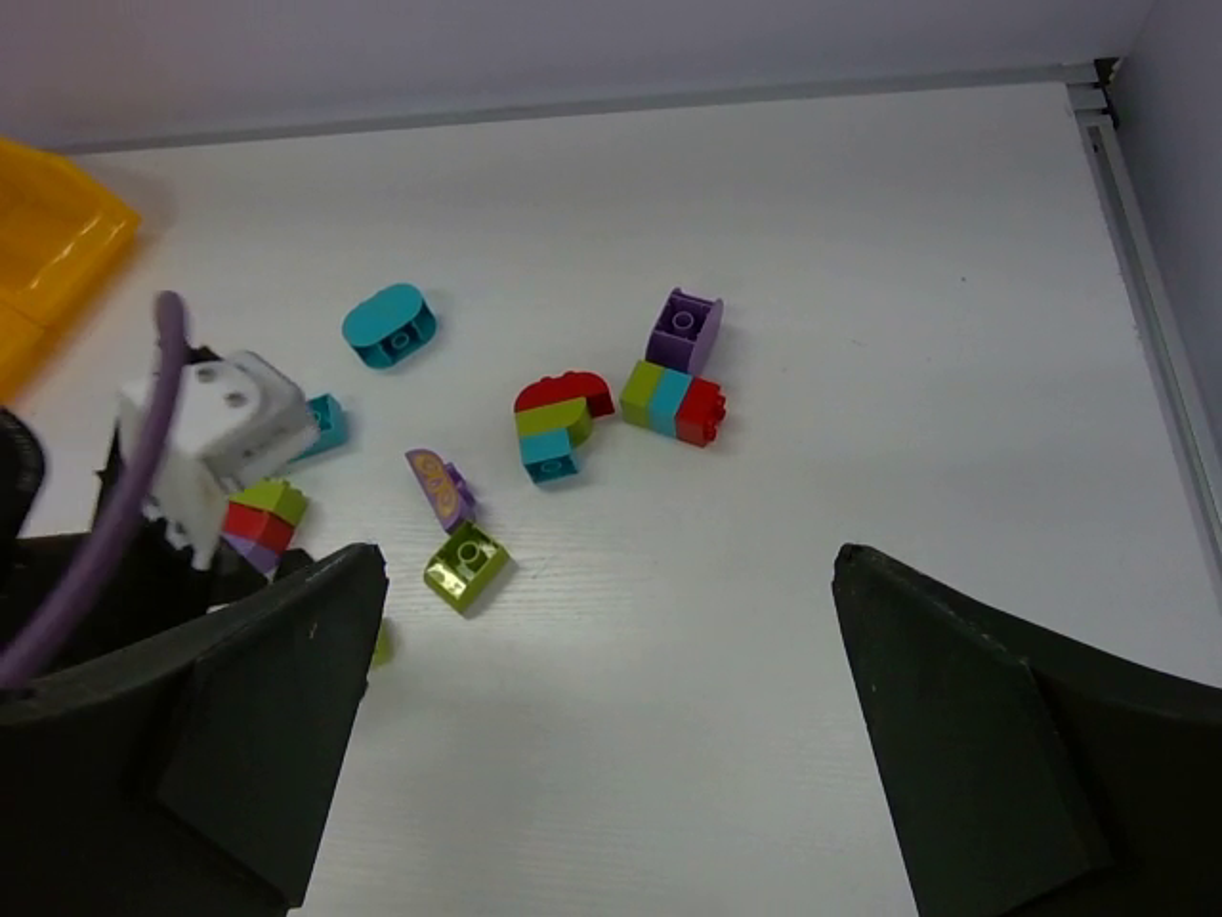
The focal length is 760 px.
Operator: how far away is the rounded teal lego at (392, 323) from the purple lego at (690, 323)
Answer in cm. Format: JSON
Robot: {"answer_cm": 21.0}
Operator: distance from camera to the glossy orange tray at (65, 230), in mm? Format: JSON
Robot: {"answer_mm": 665}
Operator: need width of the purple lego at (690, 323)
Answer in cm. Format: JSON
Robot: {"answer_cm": 4.1}
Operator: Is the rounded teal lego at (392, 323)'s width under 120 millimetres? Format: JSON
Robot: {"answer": true}
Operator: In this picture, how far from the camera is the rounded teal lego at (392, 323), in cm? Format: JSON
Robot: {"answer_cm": 53.1}
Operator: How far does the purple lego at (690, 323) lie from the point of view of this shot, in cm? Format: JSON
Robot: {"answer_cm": 48.9}
